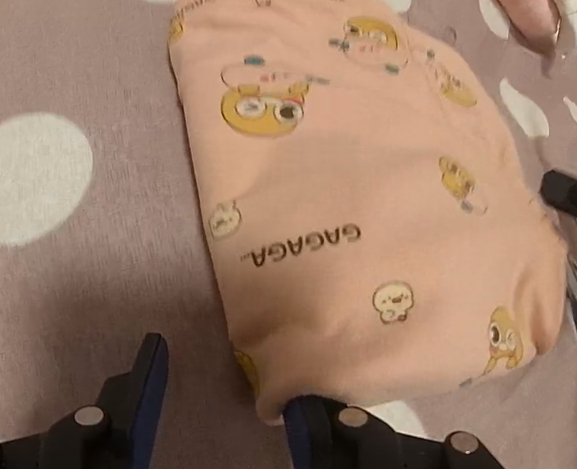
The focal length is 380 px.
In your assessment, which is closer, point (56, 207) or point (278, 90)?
point (56, 207)

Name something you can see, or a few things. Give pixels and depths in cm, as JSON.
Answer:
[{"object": "peach garment", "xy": [352, 194], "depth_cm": 12.9}]

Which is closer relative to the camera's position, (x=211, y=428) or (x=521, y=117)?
(x=211, y=428)

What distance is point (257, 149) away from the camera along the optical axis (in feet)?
0.459

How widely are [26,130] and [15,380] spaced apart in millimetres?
111

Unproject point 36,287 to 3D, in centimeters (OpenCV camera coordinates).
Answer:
(-8.7, 1.8, 10.9)

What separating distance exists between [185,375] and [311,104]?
11.5cm

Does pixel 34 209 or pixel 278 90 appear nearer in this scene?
pixel 34 209

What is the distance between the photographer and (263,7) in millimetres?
178

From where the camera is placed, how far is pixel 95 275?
11.8 cm

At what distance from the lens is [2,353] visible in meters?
0.094

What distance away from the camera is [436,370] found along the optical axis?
0.341 ft

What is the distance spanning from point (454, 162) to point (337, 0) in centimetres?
12.3

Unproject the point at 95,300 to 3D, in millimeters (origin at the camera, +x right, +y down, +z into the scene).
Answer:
(-65, 22, 115)

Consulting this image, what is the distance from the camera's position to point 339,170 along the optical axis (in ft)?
0.441

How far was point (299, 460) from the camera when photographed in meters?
0.077

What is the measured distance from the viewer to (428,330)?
10.7 cm

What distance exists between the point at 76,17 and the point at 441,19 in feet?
1.090
